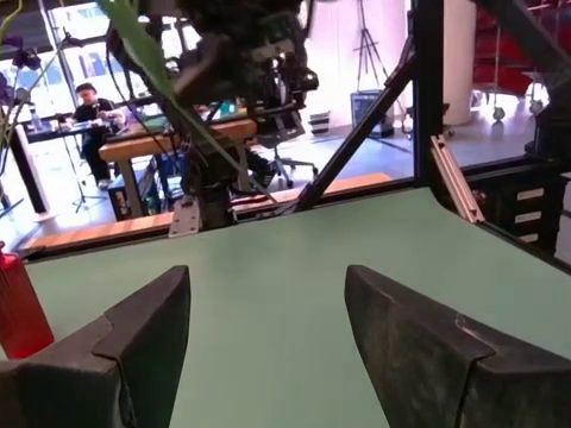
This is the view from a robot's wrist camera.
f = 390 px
### how do i move the hand so it points straight at the red vase at (x=2, y=285), left/right and up/down
In centimetres, please.
left by 25.3cm and down by 15.0cm

### What's the remaining forward stroke to the red vase at (x=2, y=285)? In centimetres, please.
25.7cm

